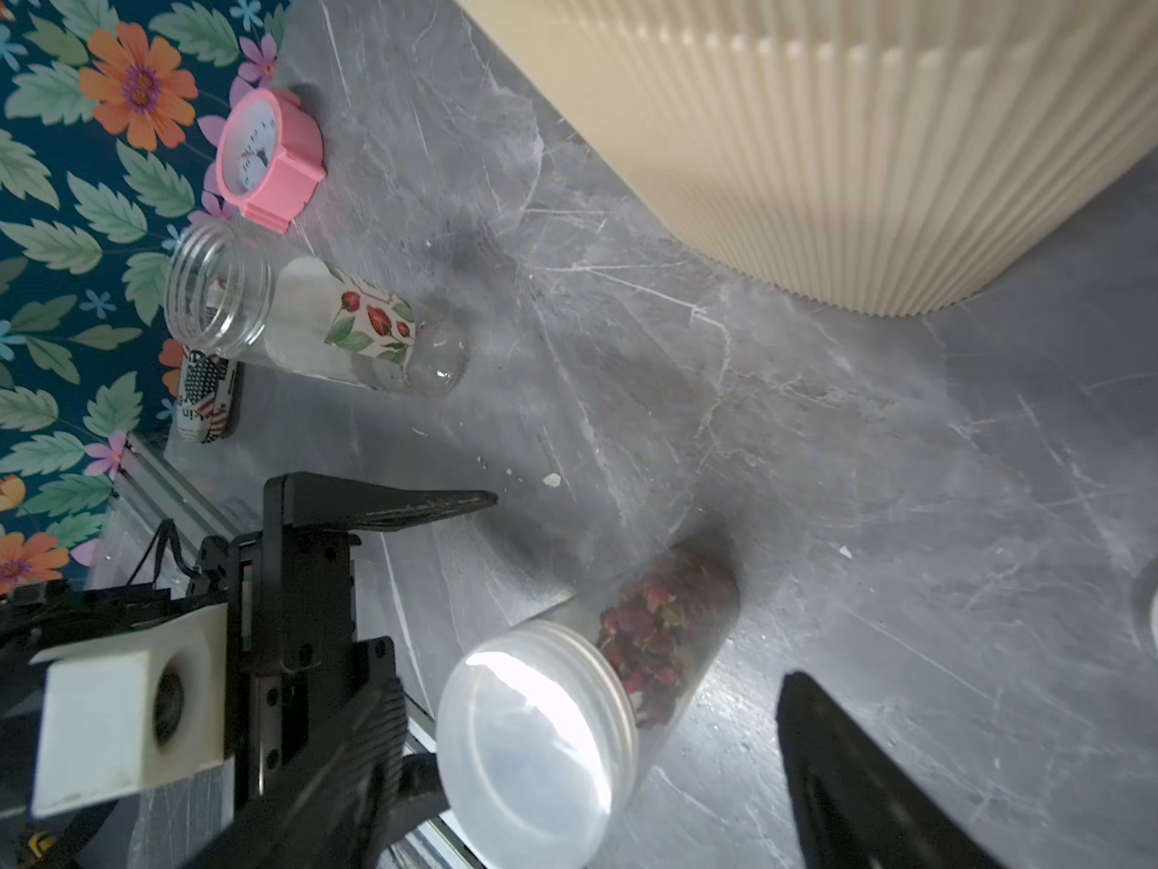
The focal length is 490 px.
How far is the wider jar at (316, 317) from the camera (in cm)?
26.7
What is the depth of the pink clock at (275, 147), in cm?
44.7
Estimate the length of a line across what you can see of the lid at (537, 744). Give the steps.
Actual span ≈ 5.9 cm
Edge pixels: (437, 744), (636, 744)
Span in pixels = 636 - 437 = 199 px
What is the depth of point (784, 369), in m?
0.272
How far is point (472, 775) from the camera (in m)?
0.136
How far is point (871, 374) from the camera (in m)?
0.253
